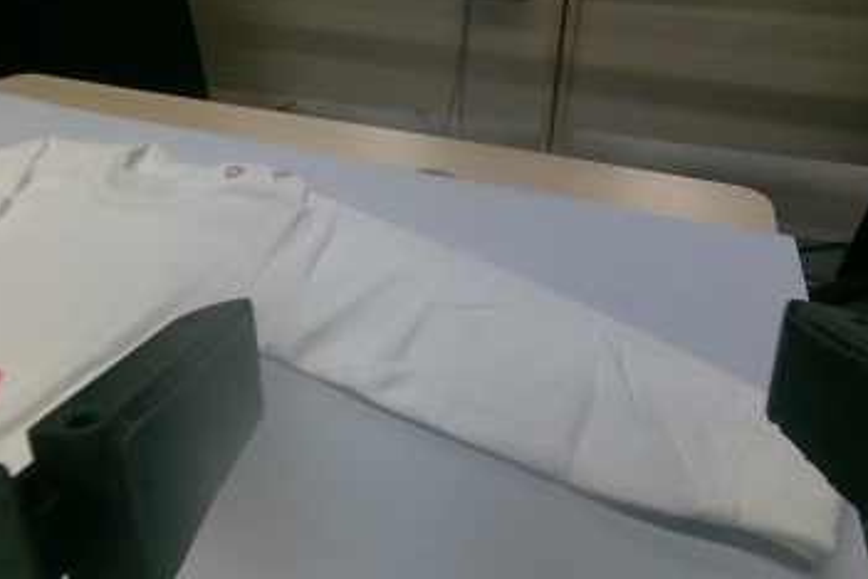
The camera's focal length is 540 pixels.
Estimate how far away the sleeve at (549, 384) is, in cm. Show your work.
Physical size ≈ 27.3 cm
Edge pixels: (267, 264), (839, 507)
Size in pixels = √((839 - 267)² + (507 - 264)²) = 621 px
Depth = focal length · physical size / size in pixels = 540 · 27.3 / 621 = 23.7 cm
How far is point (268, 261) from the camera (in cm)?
29.4
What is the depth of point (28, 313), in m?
0.263
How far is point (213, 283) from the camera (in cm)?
27.9
